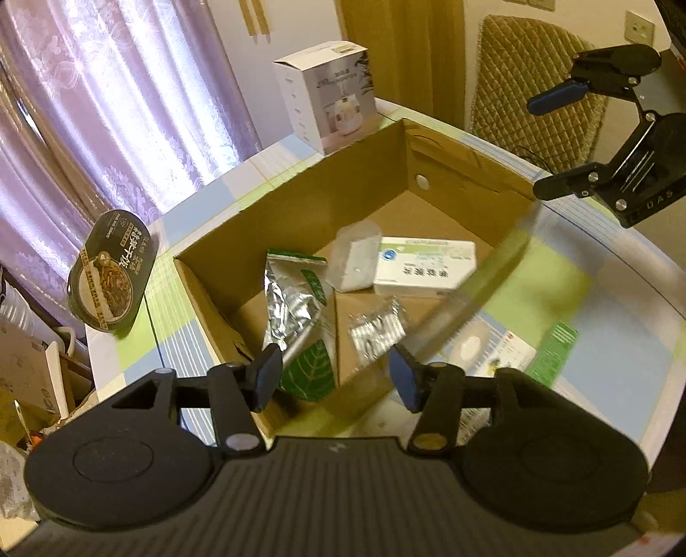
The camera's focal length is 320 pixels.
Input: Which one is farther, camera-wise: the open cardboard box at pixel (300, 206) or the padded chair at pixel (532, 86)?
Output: The padded chair.
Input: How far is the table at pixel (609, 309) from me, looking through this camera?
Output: Close to 29.7 centimeters.
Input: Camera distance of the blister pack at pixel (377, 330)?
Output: Its depth is about 34.8 centimeters.
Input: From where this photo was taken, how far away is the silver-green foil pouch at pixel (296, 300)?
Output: The silver-green foil pouch at pixel (296, 300) sits about 33.8 centimeters away.
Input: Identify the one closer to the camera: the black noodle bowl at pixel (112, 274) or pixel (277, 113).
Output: The nearer one is the black noodle bowl at pixel (112, 274).
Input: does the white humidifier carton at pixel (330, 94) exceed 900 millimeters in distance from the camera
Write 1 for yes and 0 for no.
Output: 0
